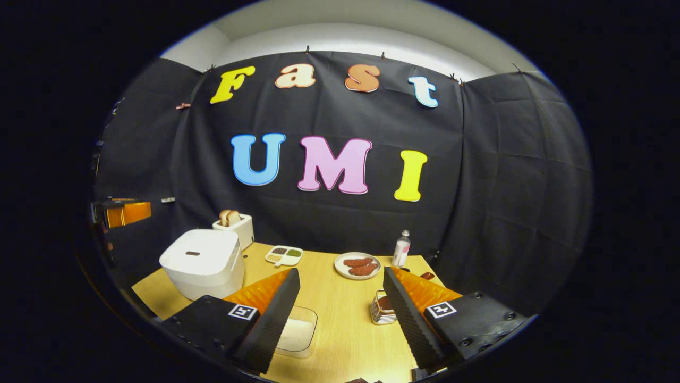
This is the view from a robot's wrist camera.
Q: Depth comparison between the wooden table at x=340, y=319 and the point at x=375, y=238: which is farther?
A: The point at x=375, y=238 is further.
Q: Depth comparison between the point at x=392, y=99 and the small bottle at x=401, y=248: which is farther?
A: The point at x=392, y=99 is further.
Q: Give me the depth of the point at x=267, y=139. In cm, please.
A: It's roughly 75.8 centimetres from the lens.
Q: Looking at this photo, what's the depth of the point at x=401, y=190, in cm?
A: About 89.5 centimetres from the camera.
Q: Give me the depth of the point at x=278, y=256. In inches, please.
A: Depth: 27.1 inches.
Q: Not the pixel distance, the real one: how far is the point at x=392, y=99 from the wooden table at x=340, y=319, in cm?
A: Looks like 117.9 centimetres.
